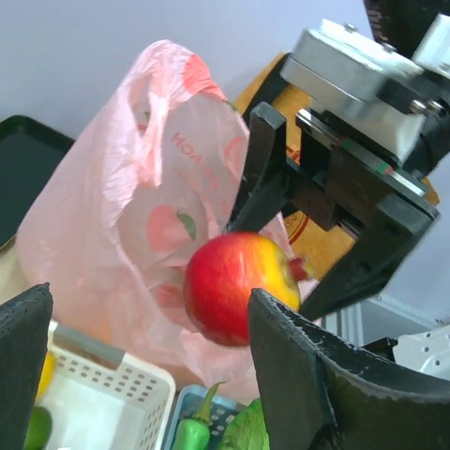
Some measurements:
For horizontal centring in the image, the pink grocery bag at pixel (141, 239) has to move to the right.
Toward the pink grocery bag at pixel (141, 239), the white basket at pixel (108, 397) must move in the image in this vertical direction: up.
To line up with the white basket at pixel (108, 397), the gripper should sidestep left.
